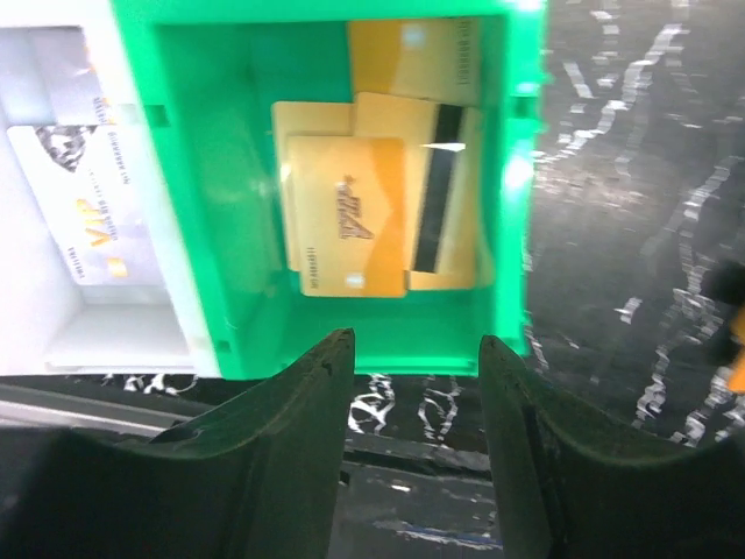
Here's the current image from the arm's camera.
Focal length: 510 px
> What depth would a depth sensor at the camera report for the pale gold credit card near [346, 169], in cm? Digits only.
23.3
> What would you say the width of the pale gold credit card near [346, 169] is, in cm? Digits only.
5.2
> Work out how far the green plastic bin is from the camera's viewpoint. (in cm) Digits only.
18.6
